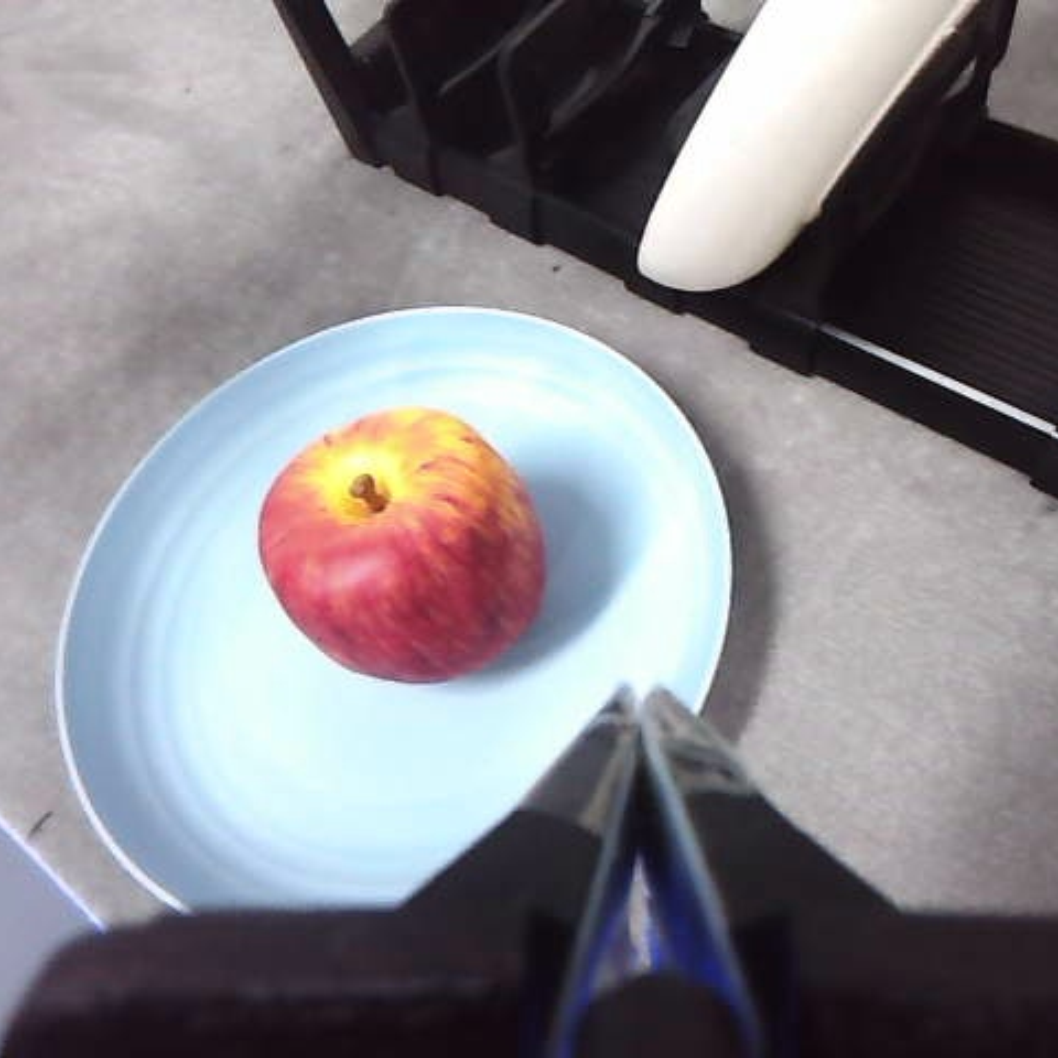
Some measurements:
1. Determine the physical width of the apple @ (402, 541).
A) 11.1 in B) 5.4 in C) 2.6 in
C)
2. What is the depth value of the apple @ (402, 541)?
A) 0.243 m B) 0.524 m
A)
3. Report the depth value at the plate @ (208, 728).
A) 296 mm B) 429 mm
A)
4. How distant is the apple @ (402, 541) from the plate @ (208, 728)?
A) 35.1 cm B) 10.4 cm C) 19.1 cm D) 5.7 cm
B)
